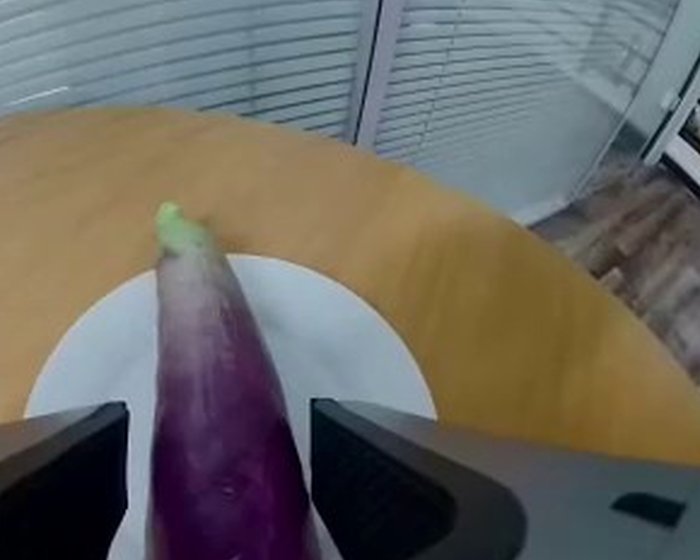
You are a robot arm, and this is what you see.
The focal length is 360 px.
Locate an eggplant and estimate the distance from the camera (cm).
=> (228, 508), 7.6 centimetres
